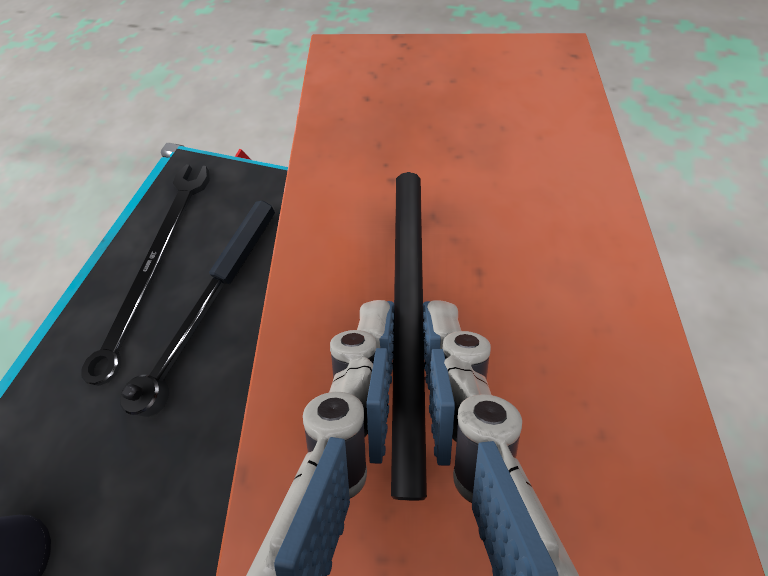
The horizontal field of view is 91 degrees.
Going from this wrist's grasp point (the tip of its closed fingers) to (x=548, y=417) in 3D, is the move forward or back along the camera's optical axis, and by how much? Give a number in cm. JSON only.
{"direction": "forward", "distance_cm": 2.1}

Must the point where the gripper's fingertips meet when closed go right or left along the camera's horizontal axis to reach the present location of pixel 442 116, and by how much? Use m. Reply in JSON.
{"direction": "right", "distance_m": 0.028}

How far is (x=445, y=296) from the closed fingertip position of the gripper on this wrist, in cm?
5.4

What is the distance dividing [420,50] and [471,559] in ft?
0.973

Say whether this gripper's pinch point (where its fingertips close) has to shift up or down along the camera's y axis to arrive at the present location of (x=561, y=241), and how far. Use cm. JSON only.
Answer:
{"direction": "up", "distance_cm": 4.7}

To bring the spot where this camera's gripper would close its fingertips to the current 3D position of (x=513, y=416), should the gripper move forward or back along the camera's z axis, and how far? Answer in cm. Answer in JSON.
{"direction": "back", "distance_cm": 4.9}

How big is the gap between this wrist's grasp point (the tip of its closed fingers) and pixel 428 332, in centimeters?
1.2

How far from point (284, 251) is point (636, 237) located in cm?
18.4

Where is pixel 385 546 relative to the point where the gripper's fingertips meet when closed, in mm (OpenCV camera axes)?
(-9, 74, 3)

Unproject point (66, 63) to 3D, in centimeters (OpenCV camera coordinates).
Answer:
(-193.3, -136.7, 228.9)

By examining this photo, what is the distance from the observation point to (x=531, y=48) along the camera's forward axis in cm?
26.4

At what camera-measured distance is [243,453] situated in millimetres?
156

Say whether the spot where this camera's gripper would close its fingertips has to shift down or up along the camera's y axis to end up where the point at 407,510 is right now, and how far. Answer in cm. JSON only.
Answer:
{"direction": "down", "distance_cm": 6.4}

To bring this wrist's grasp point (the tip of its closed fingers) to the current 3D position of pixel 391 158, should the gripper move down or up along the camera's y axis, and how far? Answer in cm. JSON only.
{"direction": "up", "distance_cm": 9.9}

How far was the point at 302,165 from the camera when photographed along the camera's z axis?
8.74 inches

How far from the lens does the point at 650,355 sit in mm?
170

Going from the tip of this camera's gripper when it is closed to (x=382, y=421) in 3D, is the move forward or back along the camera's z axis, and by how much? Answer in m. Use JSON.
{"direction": "back", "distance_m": 0.037}

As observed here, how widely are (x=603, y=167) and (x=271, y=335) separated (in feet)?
0.675

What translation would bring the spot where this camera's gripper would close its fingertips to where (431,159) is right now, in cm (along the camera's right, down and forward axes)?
(1.9, -9.8, 8.4)

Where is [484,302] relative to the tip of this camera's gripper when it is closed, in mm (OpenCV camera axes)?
(40, -15, 44)
